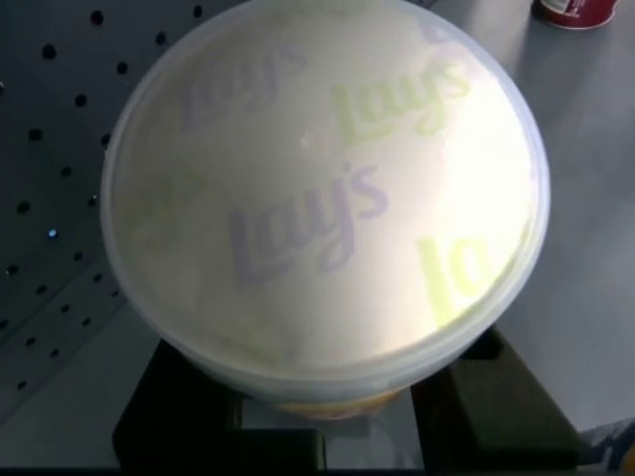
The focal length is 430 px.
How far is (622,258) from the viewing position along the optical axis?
0.908ft

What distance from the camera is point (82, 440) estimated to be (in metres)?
0.242

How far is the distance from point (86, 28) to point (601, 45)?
16.07 inches

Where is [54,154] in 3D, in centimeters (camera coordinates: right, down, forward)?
(-12.9, -4.1, 20.2)

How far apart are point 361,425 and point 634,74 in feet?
1.163

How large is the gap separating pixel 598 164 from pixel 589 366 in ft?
0.504

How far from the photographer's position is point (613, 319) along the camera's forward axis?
256mm

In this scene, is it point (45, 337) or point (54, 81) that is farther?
point (45, 337)

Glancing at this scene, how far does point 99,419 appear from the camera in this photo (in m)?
0.248

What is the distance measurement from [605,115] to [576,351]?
7.83 inches

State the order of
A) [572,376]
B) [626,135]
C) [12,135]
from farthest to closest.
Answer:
[626,135] > [572,376] > [12,135]

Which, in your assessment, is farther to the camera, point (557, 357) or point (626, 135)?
point (626, 135)

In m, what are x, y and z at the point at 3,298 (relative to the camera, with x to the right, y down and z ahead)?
(-0.169, 0.032, 0.217)

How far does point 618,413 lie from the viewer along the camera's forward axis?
228mm

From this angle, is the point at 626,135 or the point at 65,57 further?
the point at 626,135

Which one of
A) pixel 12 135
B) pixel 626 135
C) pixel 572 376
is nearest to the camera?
pixel 12 135

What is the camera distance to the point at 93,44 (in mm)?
191

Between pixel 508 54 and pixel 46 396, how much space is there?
0.449 meters

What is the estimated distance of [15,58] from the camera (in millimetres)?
168

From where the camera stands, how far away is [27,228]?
8.28 inches

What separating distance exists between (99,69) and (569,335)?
287mm

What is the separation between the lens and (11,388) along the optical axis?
248mm

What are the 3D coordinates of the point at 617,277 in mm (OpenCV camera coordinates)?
(180, 24, 270)
